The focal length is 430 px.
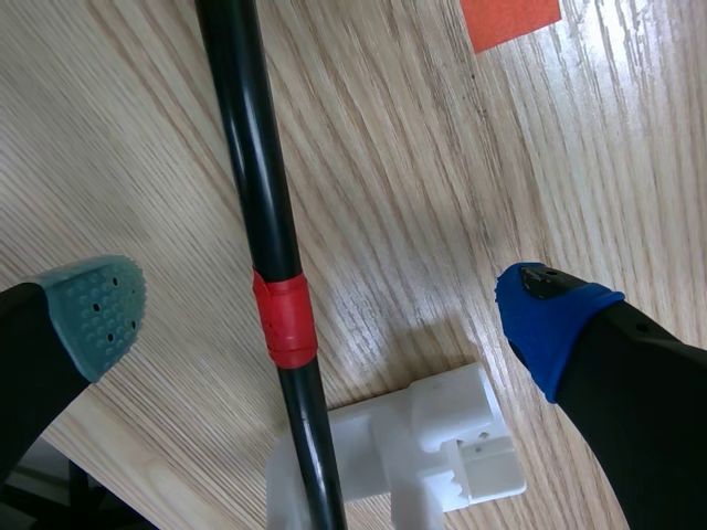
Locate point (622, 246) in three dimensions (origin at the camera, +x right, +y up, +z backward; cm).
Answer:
(8.0, 0.5, -13.1)

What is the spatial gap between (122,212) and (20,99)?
3.7 centimetres

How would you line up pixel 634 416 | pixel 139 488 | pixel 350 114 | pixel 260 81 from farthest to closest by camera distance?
1. pixel 139 488
2. pixel 350 114
3. pixel 260 81
4. pixel 634 416

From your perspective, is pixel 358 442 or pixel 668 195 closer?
pixel 668 195

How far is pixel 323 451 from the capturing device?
13.6cm

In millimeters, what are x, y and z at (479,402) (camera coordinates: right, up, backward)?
(40, -46, -143)

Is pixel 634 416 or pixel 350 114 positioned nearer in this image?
pixel 634 416

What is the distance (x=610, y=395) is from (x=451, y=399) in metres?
0.076

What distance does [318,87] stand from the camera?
11.0cm

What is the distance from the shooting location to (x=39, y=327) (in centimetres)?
8.7

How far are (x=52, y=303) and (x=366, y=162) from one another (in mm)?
81

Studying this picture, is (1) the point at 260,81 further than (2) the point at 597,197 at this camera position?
No

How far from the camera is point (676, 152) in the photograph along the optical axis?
11.6 centimetres

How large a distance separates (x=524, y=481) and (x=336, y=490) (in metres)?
0.071

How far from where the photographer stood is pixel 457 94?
0.110m

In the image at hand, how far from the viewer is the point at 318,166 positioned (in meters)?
0.121

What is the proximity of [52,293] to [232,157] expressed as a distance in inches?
1.87

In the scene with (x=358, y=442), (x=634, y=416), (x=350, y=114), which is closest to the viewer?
(x=634, y=416)

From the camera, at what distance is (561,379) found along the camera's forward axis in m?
0.090

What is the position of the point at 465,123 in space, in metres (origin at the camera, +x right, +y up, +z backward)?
(0.028, 0.037, -0.114)

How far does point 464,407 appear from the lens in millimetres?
142

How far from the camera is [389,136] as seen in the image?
11.6cm

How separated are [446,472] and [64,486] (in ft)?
4.985
